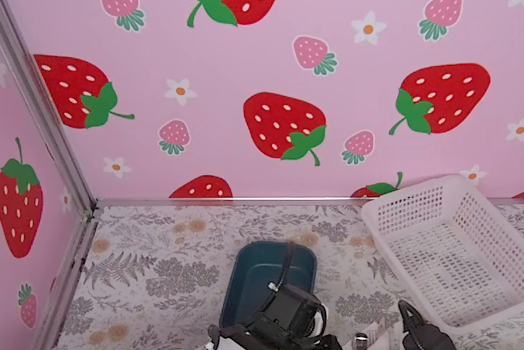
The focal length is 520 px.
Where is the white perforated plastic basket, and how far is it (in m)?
(461, 264), 1.123 m
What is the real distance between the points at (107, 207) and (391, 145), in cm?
68.3
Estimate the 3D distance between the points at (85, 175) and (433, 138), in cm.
80.7
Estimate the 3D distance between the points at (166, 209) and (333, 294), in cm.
45.6
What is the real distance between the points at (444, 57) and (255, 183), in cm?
50.6
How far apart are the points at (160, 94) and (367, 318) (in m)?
0.624
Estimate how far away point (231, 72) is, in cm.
103.0
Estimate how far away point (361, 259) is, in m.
1.139
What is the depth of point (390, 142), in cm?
116.1
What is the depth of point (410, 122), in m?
1.124
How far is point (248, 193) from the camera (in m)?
1.280
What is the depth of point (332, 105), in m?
1.084
